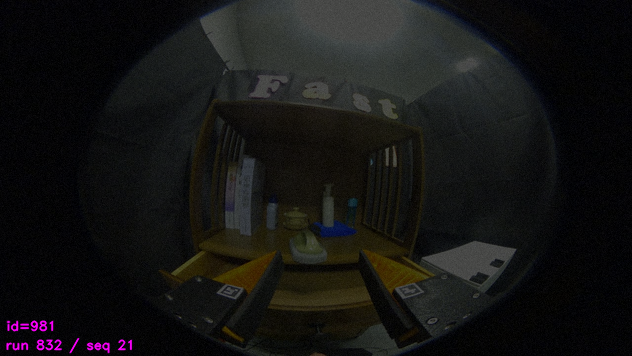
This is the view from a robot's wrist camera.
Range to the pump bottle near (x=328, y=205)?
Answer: Around 58.5 cm.
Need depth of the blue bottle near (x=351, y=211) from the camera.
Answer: Depth: 59.5 cm.
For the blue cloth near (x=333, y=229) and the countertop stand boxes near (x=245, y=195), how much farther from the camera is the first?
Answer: The blue cloth near (x=333, y=229) sits 10.2 cm further back.
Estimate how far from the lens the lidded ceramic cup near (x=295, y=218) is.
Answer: It's 52.5 cm away.
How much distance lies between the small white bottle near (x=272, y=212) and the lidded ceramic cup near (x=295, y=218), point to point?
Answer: It comes to 8.1 cm.
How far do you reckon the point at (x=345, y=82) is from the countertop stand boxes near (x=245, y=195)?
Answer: Close to 137.9 cm.
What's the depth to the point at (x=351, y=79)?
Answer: Approximately 119.4 cm.
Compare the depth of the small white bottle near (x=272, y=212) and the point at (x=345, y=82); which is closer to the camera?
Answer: The small white bottle near (x=272, y=212) is nearer the lens.
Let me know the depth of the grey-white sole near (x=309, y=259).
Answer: I'd say 29.9 cm.
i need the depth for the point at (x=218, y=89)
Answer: Depth: 84.3 cm.
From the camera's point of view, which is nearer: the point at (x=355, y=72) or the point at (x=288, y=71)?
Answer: That's the point at (x=288, y=71).
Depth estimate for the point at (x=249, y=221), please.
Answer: About 41.5 cm.
